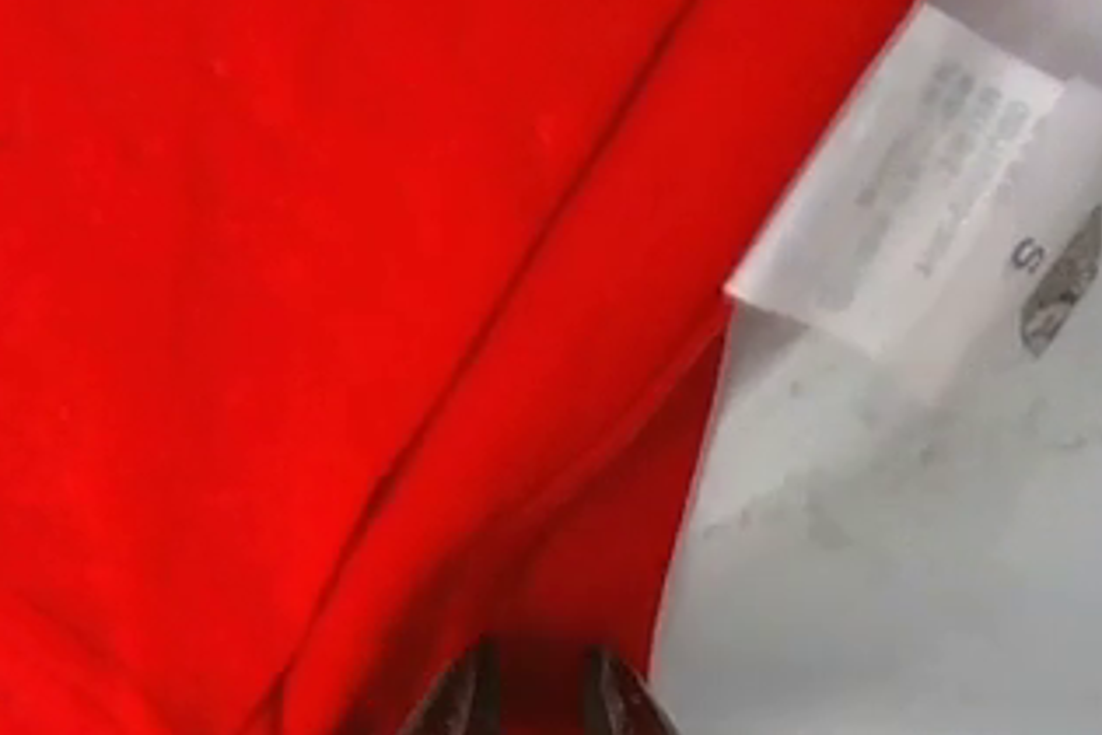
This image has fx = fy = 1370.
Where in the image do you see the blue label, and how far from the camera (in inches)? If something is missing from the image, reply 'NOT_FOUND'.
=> NOT_FOUND
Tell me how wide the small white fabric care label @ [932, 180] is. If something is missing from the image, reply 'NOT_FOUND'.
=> approx. 0.9in
